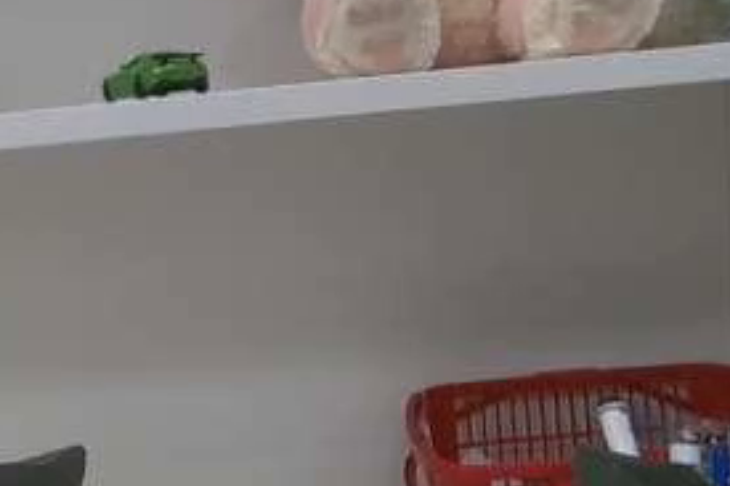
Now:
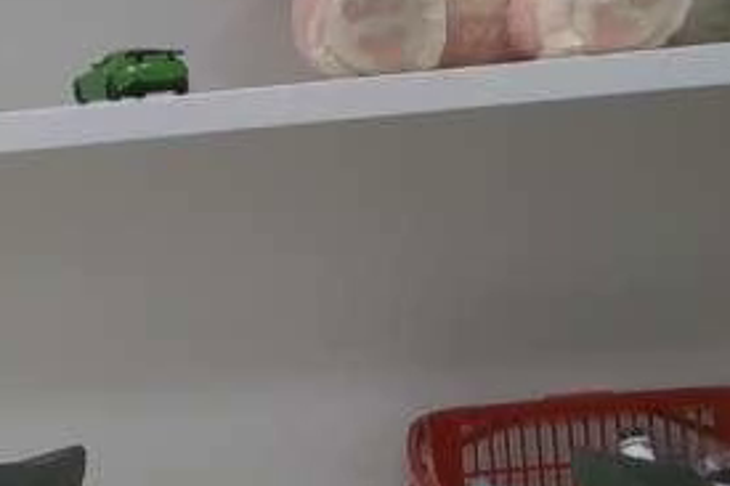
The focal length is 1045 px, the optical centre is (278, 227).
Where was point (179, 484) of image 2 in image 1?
[193, 456]
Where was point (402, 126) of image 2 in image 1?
[400, 122]
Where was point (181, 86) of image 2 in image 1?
[202, 85]
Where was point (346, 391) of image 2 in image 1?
[348, 369]
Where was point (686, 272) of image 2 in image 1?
[663, 257]
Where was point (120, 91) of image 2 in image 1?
[146, 90]
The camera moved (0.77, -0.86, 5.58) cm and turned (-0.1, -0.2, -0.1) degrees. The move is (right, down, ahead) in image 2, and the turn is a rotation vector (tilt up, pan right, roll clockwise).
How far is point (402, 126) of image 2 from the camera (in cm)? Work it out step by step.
Same point in image 1: (400, 122)
Lens distortion: small
With the camera's turn undone = (400, 122) rotated by (0.1, 0.2, 0.1) degrees = (404, 120)
Parallax in y = 120 - 126 = -6 px, too small to triangulate
Depth ≈ 70.7 cm
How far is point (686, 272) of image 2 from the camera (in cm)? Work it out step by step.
Same point in image 1: (663, 257)
Lens distortion: small
With the camera's turn undone = (663, 257) rotated by (0.1, 0.2, 0.1) degrees = (667, 256)
Parallax in x = 667 - 686 = -19 px
Pixels from centre = 667 - 278 = 389 px
Depth = (focal length · move right - pixels from centre · move ahead) / parallax = (1045 · 0.77 - 389 · 5.58) / (-19) = (804.65 - 2170.62) / (-19) = -1365.97 / (-19) = 71.9 cm
